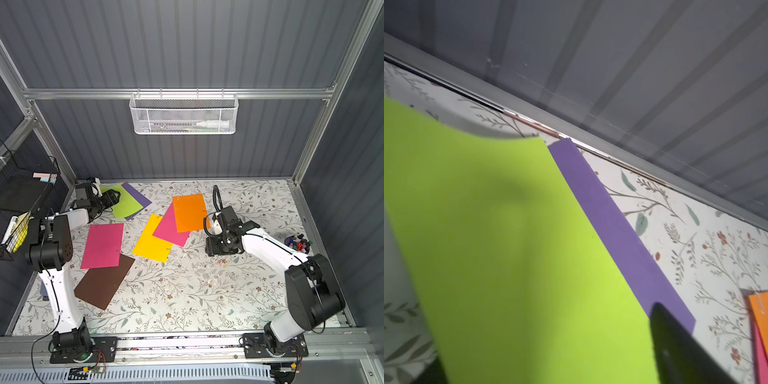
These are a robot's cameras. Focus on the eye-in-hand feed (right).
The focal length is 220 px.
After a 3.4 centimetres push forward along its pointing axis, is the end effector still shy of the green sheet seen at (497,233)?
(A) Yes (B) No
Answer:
(A)
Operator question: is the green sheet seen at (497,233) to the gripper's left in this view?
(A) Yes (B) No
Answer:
(A)
